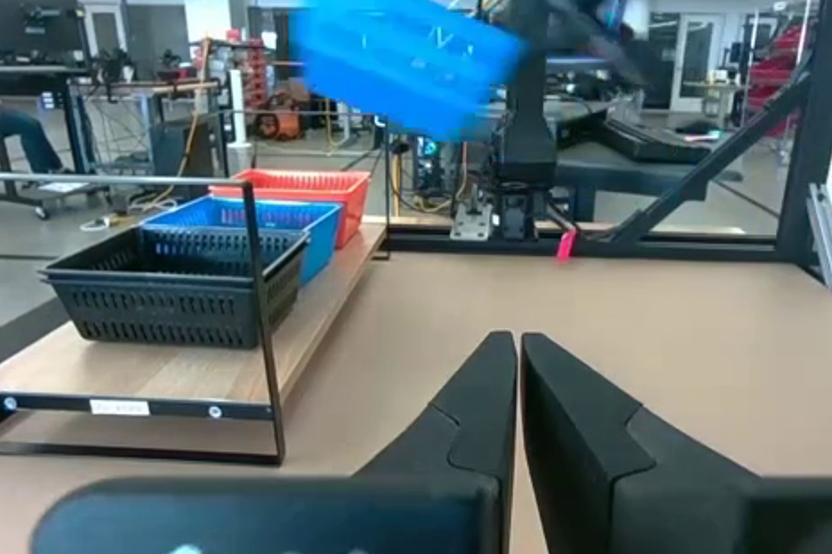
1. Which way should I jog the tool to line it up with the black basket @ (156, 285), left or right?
Confirmed: left.
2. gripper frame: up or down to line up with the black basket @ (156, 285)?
It's down in the gripper's frame.
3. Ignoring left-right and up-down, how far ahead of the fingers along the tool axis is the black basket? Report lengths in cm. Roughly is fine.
Roughly 27 centimetres ahead of the tips.
